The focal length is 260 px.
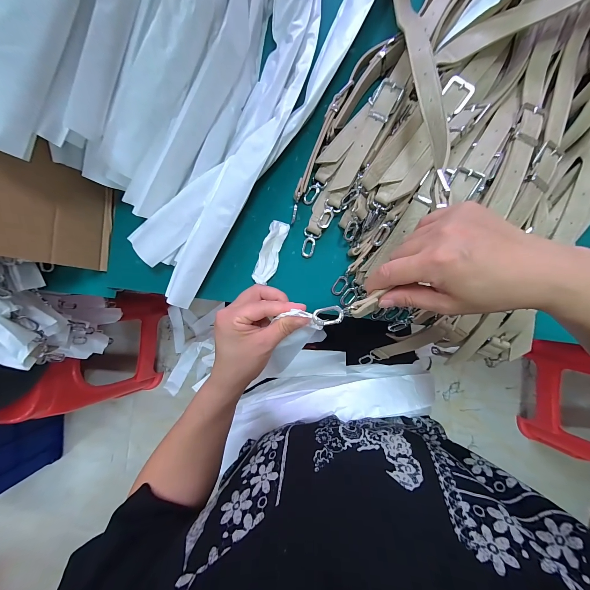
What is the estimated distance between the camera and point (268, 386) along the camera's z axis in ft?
1.584

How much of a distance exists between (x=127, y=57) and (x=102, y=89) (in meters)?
0.043

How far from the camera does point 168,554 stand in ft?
0.621

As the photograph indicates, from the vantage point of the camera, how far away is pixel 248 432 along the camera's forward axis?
41.9 centimetres

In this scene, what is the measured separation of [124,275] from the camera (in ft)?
1.302

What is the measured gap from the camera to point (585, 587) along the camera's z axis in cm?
14.9

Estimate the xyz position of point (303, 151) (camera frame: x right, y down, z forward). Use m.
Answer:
(0.012, -0.214, 0.389)

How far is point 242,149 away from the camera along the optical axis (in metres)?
0.347

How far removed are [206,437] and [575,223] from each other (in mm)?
516

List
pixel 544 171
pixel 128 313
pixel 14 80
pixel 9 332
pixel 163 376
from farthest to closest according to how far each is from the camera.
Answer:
pixel 163 376
pixel 128 313
pixel 9 332
pixel 544 171
pixel 14 80

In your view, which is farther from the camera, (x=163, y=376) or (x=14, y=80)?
(x=163, y=376)

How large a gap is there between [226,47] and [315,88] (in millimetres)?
121

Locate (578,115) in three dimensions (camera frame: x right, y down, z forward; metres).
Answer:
(0.364, -0.231, 0.335)

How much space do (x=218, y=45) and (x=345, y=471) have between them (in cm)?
47.9

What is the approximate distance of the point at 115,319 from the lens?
26.67 inches

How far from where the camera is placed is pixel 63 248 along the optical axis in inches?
13.35

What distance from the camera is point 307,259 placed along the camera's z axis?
38.4 cm

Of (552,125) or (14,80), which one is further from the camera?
(552,125)

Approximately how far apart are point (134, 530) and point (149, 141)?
40.2 centimetres

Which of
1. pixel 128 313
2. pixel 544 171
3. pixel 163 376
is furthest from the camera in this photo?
pixel 163 376

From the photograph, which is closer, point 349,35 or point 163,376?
point 349,35

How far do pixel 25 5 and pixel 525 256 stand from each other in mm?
434

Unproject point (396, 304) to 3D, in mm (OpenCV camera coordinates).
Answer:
(87, 8, 223)
